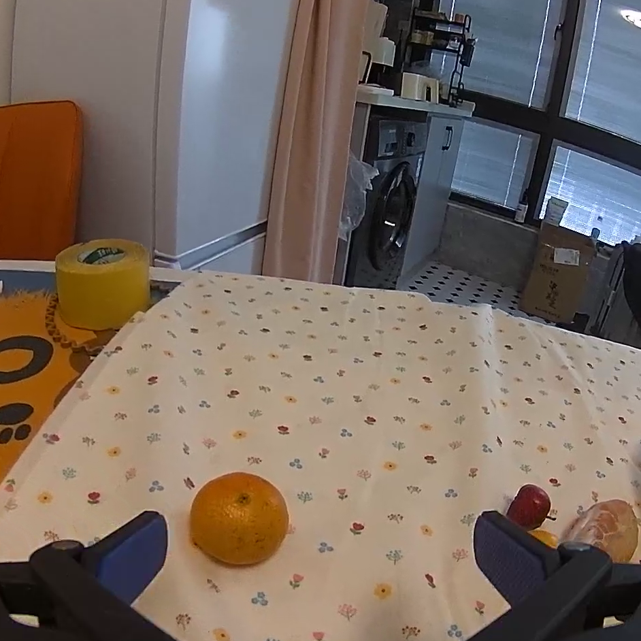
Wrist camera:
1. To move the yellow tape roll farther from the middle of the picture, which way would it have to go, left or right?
left
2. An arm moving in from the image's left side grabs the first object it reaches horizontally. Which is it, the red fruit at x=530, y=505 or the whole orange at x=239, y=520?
the whole orange
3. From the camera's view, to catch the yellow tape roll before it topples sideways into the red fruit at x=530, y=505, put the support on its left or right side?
right
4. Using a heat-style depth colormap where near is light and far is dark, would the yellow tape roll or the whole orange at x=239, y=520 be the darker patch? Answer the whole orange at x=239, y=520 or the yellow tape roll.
the yellow tape roll
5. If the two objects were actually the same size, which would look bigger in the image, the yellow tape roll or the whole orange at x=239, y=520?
the whole orange
